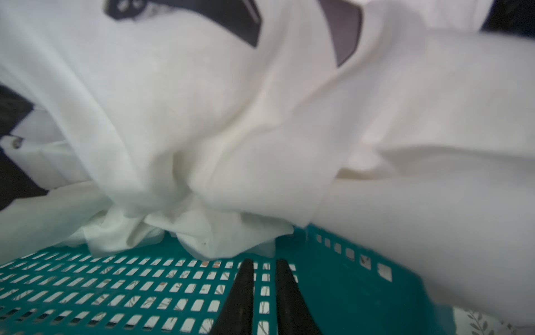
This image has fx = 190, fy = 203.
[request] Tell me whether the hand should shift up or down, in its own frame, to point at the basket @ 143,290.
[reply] To aim directly at the basket @ 143,290, the end effector must shift, in its own frame, down.
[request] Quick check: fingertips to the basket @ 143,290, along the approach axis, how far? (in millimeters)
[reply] Along the tool axis, the basket @ 143,290 sits beyond the tool tip by 27 mm.
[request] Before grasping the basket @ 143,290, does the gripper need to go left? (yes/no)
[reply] Yes.
